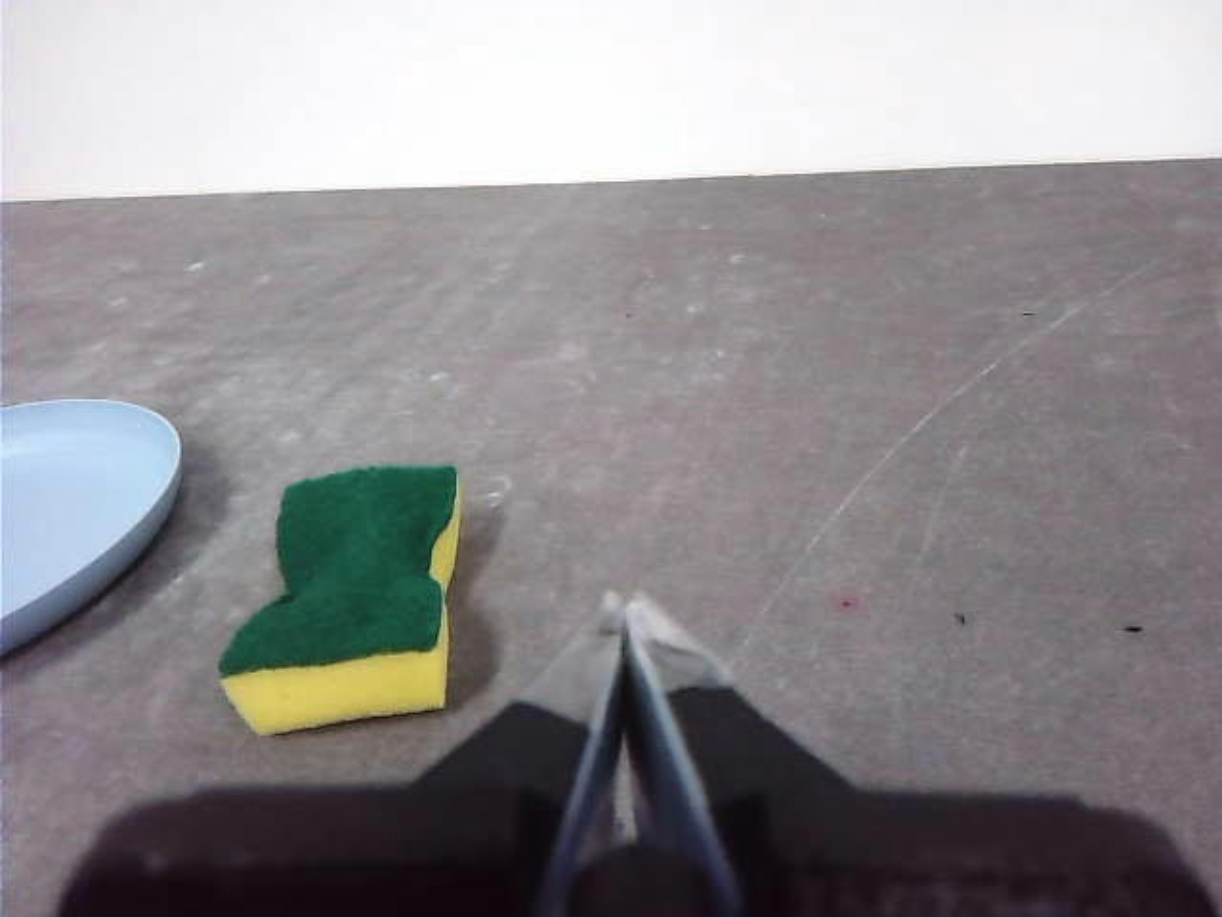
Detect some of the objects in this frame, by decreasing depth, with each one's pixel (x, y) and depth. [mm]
1. light blue plate: [88, 484]; 399 mm
2. green and yellow sponge: [358, 629]; 265 mm

